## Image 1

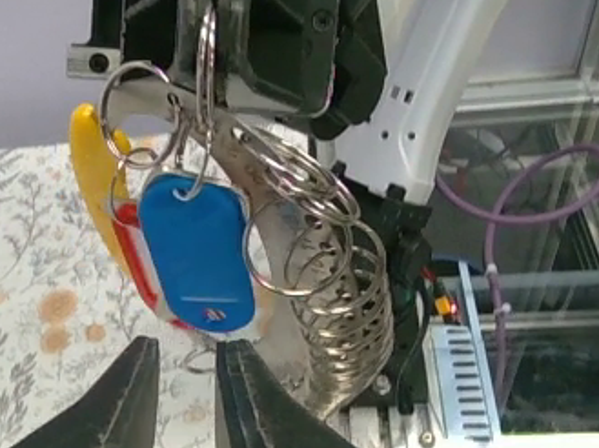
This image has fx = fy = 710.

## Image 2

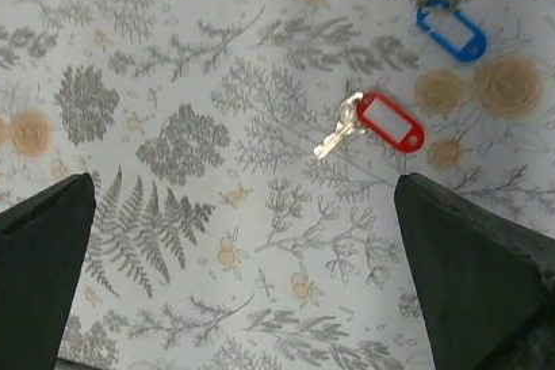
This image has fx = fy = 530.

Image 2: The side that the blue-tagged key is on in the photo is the right.
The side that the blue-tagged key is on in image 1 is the left.
